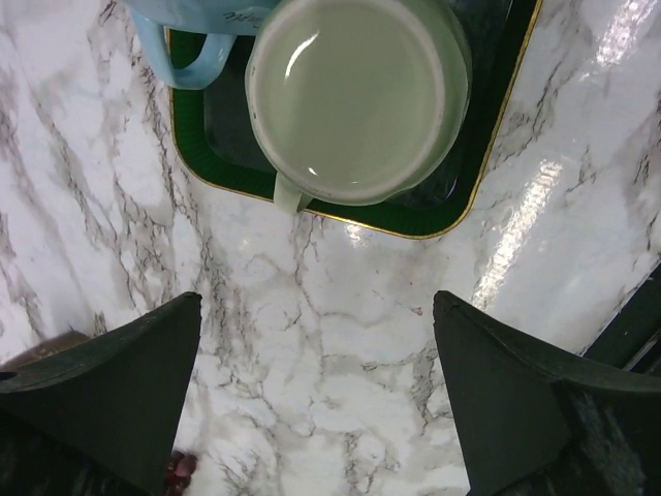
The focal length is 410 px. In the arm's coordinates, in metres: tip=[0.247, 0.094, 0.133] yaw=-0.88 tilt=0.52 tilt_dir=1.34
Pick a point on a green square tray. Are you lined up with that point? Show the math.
Green square tray: at (398, 219)
Where the gripper would land: (385, 201)
Gap right in the picture ≈ 0.010 m
Gap up in the picture ≈ -0.008 m
Picture right, in the arm's axes = (cos(yaw), sin(yaw)) = (cos(-0.88), sin(-0.88)) = (0.637, -0.771)
Picture up, in the arm's axes = (-sin(yaw), cos(yaw)) = (0.771, 0.637)
Move = gap right · picture right + gap up · picture up = 0.010 · (0.637, -0.771) + (-0.008) · (0.771, 0.637) = (0.000, -0.013) m
Goal = tip + move = (0.247, 0.094) + (0.000, -0.013) = (0.247, 0.081) m
Length of the move = √(0.000² + (-0.013)²) = 0.013 m
Lined up (within 0.02 m)? 0.013 < 0.02, so yes
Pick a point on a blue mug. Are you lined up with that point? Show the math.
Blue mug: at (223, 20)
Where the gripper would land: (385, 201)
Gap right in the picture ≈ -0.047 m
Gap up in the picture ≈ 0.094 m
Picture right, in the arm's axes = (cos(yaw), sin(yaw)) = (cos(-0.88), sin(-0.88)) = (0.637, -0.771)
Picture up, in the arm's axes = (-sin(yaw), cos(yaw)) = (0.771, 0.637)
Move = gap right · picture right + gap up · picture up = -0.047 · (0.637, -0.771) + 0.094 · (0.771, 0.637) = (0.043, 0.096) m
Goal = tip + move = (0.247, 0.094) + (0.043, 0.096) = (0.290, 0.190) m
Length of the move = √(0.043² + 0.096²) = 0.105 m
Lined up (within 0.02 m)? 0.105 ≥ 0.02, so no
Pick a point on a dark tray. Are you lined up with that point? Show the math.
Dark tray: at (214, 140)
Where the gripper would land: (385, 201)
Gap right in the picture ≈ -0.114 m
Gap up in the picture ≈ 0.032 m
Picture right, in the arm's axes = (cos(yaw), sin(yaw)) = (cos(-0.88), sin(-0.88)) = (0.637, -0.771)
Picture up, in the arm's axes = (-sin(yaw), cos(yaw)) = (0.771, 0.637)
Move = gap right · picture right + gap up · picture up = -0.114 · (0.637, -0.771) + 0.032 · (0.771, 0.637) = (-0.048, 0.108) m
Goal = tip + move = (0.247, 0.094) + (-0.048, 0.108) = (0.199, 0.202) m
Length of the move = √((-0.048)² + 0.108²) = 0.118 m
Lined up (within 0.02 m)? 0.118 ≥ 0.02, so no
